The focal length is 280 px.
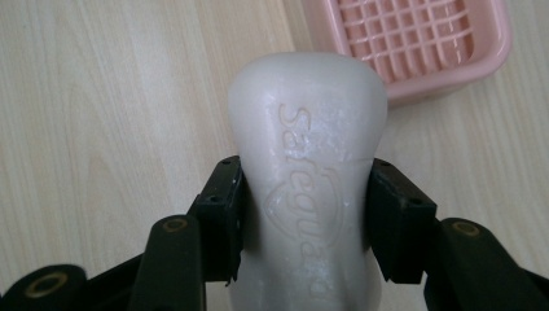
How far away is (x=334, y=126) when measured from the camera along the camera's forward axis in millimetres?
72

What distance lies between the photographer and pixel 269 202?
0.239 ft

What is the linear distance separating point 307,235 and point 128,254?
0.438 feet

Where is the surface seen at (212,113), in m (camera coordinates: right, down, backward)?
(-0.035, -0.025, -0.163)

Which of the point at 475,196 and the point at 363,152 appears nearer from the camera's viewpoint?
the point at 363,152

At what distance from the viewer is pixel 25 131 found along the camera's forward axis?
0.162 m

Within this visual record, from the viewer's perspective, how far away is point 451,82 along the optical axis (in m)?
0.133

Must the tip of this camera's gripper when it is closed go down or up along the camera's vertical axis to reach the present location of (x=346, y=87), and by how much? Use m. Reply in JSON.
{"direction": "up", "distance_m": 0.026}

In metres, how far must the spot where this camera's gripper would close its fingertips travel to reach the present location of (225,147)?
0.063

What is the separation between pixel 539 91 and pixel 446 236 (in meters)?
0.166

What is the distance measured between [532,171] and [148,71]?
23.3 centimetres

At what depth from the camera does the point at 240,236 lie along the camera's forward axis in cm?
7.9

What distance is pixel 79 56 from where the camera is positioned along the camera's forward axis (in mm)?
163

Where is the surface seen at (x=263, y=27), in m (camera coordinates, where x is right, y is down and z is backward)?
(-0.006, -0.075, -0.164)

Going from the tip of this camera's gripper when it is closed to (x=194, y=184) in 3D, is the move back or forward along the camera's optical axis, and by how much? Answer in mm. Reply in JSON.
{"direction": "forward", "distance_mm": 50}

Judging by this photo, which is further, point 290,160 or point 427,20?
point 427,20

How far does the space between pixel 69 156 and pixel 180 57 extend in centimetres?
8.6

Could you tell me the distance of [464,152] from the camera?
16.4 cm

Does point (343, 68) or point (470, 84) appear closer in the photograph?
point (343, 68)

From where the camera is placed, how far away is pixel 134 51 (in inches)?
6.43

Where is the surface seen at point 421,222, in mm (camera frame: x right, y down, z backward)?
(35, 16, -66)

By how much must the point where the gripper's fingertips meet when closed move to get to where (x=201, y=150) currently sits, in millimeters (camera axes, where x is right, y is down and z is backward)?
(-51, -11, -50)

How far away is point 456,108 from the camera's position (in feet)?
0.539

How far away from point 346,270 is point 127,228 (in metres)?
0.137

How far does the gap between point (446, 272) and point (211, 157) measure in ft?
0.422
